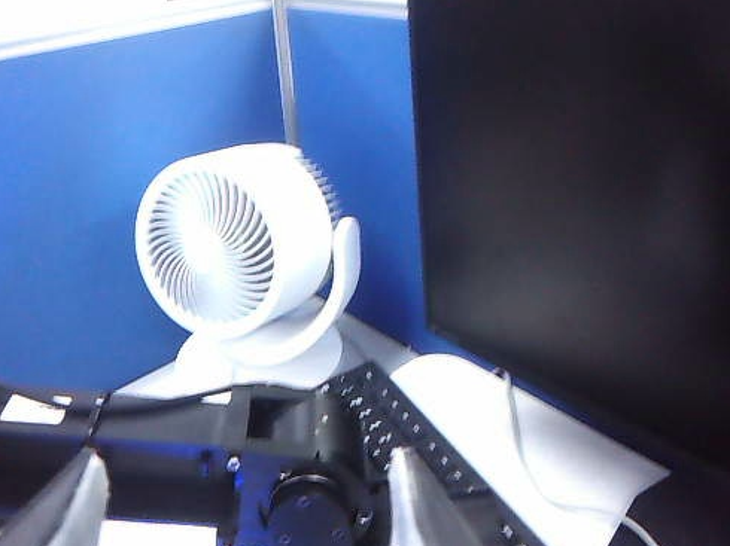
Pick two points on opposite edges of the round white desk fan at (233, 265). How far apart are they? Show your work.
Physical size ≈ 23.6 cm
Endpoints: (141, 267), (359, 264)
Size in pixels = √((359 − 141)² + (267 − 264)²) = 218 px
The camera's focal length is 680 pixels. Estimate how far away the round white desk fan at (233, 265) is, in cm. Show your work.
Distance = focal length × physical size / size in pixels = 680 × 23.6 / 218 = 73.6 cm
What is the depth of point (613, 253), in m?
0.440
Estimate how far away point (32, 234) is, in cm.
69.3
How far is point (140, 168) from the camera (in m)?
0.754
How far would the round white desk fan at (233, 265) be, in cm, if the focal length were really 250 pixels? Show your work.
Distance = focal length × physical size / size in pixels = 250 × 23.6 / 218 = 27.1 cm
